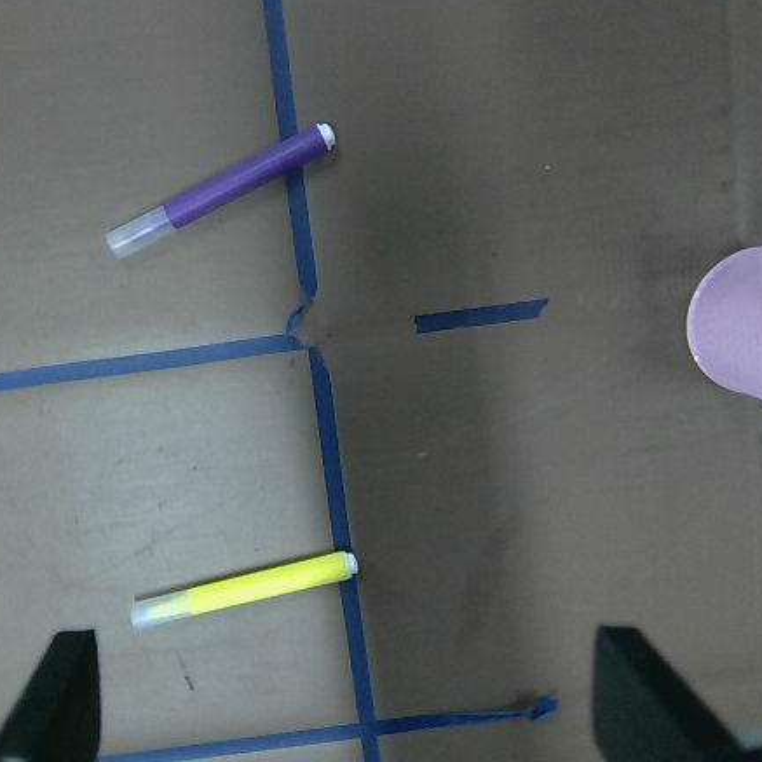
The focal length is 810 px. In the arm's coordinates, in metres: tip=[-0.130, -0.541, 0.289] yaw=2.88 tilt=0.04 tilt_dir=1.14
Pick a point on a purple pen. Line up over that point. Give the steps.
Purple pen: at (224, 189)
Going straight down, the gripper lands at: (313, 373)
Offset right in the picture ≈ -0.048 m
Offset up in the picture ≈ 0.101 m
Picture right, in the arm's axes = (cos(yaw), sin(yaw)) = (cos(2.88), sin(2.88)) = (-0.966, 0.259)
Picture up, in the arm's axes = (-sin(yaw), cos(yaw)) = (-0.259, -0.966)
Move = offset right · picture right + offset up · picture up = -0.048 · (-0.966, 0.259) + 0.101 · (-0.259, -0.966) = (0.020, -0.110) m
New position = tip + move = (-0.130, -0.541) + (0.020, -0.110) = (-0.110, -0.651) m
Distance to move = √(0.020² + (-0.110)²) = 0.112 m
Lined up to begin with (within 0.02 m)? 0.112 ≥ 0.02, so no
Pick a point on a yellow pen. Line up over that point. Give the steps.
Yellow pen: at (244, 588)
Going straight down, the gripper lands at: (313, 373)
Offset right in the picture ≈ -0.040 m
Offset up in the picture ≈ -0.125 m
Picture right, in the arm's axes = (cos(yaw), sin(yaw)) = (cos(2.88), sin(2.88)) = (-0.966, 0.259)
Picture up, in the arm's axes = (-sin(yaw), cos(yaw)) = (-0.259, -0.966)
Move = offset right · picture right + offset up · picture up = -0.040 · (-0.966, 0.259) + (-0.125) · (-0.259, -0.966) = (0.071, 0.110) m
New position = tip + move = (-0.130, -0.541) + (0.071, 0.110) = (-0.059, -0.431) m
Distance to move = √(0.071² + 0.110²) = 0.131 m
Lined up to begin with (within 0.02 m)? 0.131 ≥ 0.02, so no
